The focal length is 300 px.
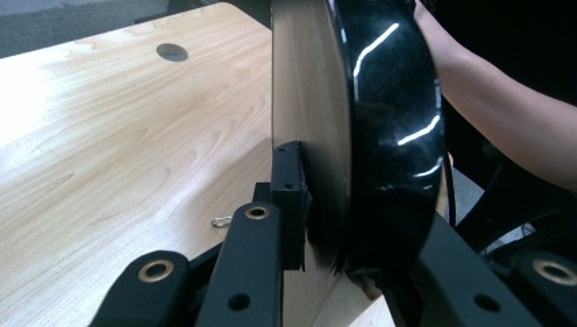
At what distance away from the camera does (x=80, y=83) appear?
0.38 meters

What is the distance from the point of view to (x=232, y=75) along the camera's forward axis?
0.50 metres

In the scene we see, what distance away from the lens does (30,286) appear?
237 mm

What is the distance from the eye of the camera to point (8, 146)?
0.977 ft

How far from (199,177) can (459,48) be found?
1.114 ft

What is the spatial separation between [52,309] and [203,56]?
0.41 m

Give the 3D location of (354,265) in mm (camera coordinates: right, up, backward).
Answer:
(14, -22, -64)

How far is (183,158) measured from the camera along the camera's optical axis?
1.194 feet

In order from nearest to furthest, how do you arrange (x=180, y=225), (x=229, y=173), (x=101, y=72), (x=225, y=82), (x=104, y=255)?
(x=104, y=255)
(x=180, y=225)
(x=229, y=173)
(x=101, y=72)
(x=225, y=82)

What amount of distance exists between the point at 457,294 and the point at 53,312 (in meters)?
0.30

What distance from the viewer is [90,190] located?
0.30m

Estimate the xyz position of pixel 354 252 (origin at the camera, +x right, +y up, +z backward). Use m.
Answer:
(0.014, -0.019, -0.062)

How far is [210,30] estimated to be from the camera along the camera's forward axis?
1.840ft

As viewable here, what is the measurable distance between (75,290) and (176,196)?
0.399 ft

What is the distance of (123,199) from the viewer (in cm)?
30.7

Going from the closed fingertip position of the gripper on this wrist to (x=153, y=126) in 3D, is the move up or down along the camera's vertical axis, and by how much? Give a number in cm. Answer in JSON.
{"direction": "up", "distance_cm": 5.0}

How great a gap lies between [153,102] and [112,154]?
0.331 ft

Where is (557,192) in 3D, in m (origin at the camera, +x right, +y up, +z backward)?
(0.371, -0.040, -0.404)

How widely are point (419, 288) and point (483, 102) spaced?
0.38 m

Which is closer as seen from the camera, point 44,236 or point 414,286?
point 414,286

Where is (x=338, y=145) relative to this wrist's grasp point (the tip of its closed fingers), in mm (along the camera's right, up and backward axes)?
(0, 6, 51)

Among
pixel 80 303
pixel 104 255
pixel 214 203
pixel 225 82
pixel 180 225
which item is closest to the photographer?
pixel 80 303

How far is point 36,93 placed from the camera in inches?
13.61

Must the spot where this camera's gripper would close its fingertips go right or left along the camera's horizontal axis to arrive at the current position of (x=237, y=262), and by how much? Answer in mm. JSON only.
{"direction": "left", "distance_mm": 20}

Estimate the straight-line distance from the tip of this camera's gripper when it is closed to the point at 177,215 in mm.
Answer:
249

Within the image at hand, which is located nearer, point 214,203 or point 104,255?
point 104,255

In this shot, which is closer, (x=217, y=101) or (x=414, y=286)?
(x=414, y=286)
